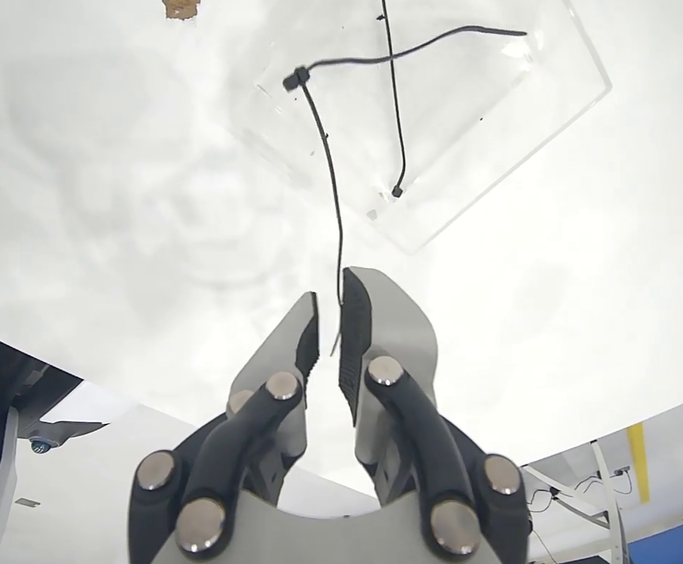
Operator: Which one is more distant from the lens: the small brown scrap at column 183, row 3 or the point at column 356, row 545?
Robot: the small brown scrap at column 183, row 3
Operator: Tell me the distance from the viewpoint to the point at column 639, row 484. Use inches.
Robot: 110.0 in
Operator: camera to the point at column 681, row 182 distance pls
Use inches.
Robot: 7.5 in
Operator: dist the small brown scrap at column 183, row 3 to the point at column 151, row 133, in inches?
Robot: 2.1 in
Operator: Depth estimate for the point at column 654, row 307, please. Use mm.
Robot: 266 mm
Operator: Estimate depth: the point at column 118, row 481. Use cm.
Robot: 179.0 cm
